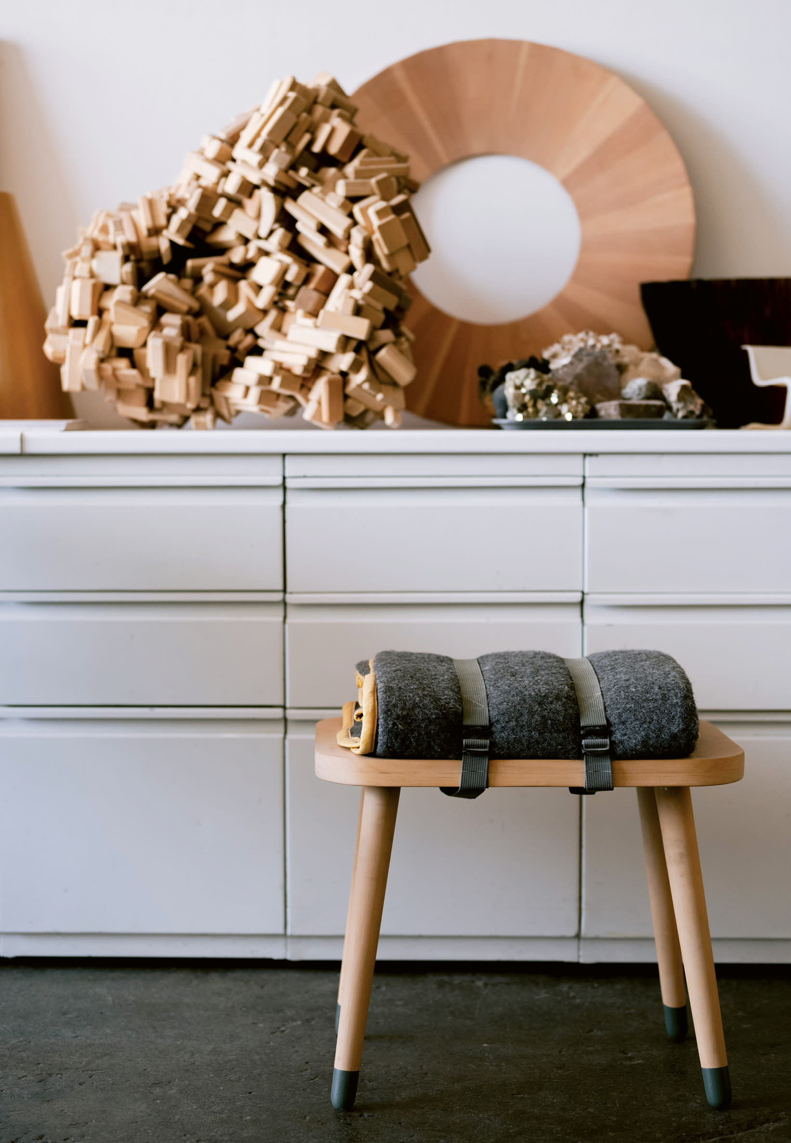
which one is more distant the rolled gray felt blanket or the crystal specimen at (542, 398)
Return JSON.
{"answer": "crystal specimen"}

How long is it, the dark metal tray in feet? Roughly is fine. Return JSON.
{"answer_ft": 1}

Which has the larger depth value, the circular wooden sunburst disc or the dark metal tray? Return JSON.
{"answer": "circular wooden sunburst disc"}

Determine the length of the rolled gray felt blanket. Measure in feet. Roughly is fine. Return JSON.
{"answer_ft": 1}

Planning a pinch grasp: is the pile of wooden blocks narrower than the 0.9 feet finger gap? Return JSON.
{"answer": false}

